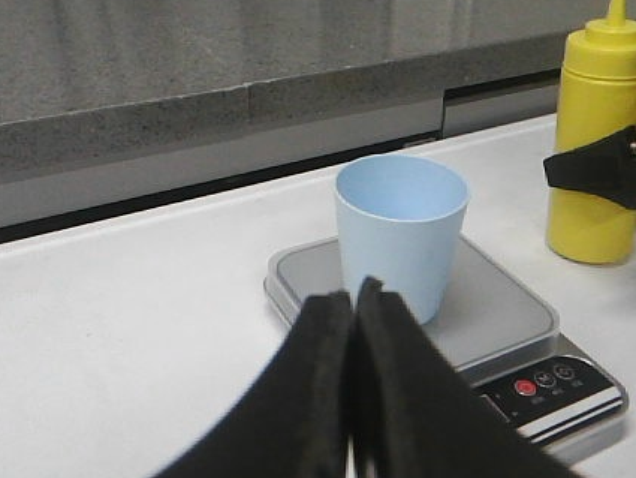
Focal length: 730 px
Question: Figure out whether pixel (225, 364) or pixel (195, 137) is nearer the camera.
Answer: pixel (225, 364)

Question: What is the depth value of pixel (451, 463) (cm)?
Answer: 7.2

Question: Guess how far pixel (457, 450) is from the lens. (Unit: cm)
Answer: 7.5

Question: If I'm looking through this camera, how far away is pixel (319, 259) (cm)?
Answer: 49.0

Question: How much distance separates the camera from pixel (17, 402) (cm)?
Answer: 43.5

